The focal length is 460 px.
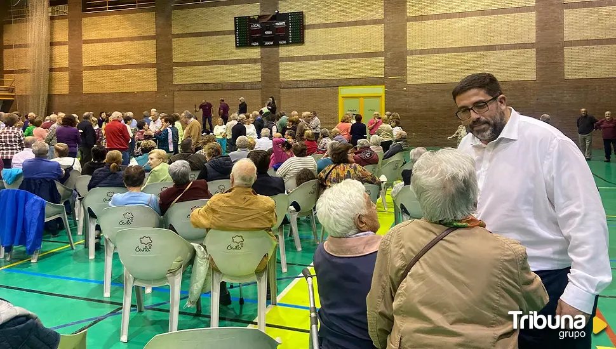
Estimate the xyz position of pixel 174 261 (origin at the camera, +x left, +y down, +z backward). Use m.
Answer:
(1.07, 0.70, -3.74)

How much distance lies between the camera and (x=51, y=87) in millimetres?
23250

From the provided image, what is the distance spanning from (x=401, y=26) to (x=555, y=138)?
17.3 meters

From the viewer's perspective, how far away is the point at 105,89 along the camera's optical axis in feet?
73.4

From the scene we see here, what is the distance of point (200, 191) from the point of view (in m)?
4.91

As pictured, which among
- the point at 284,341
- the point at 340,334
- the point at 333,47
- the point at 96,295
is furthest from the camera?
the point at 333,47

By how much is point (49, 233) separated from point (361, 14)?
48.4 ft

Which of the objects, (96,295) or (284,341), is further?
(96,295)

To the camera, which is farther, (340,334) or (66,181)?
(66,181)

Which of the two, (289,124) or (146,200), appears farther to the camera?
(289,124)

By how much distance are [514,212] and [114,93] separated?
23.0 m

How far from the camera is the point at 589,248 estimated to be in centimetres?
181

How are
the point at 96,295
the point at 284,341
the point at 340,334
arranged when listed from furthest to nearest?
1. the point at 96,295
2. the point at 284,341
3. the point at 340,334

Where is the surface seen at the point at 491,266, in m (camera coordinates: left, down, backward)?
(-0.56, 0.28, -1.43)

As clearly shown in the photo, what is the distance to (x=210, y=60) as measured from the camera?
20.6 metres

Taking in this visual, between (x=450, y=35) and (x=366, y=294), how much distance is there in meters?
17.2

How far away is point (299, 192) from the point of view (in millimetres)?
5855

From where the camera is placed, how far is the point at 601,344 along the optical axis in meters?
3.48

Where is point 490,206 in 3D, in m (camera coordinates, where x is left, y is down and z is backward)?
(-0.82, 0.14, -2.08)

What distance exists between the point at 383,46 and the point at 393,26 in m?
0.85

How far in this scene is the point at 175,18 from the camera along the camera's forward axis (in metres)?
21.0

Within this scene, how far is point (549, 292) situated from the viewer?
80.4 inches

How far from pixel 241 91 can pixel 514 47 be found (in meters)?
11.0
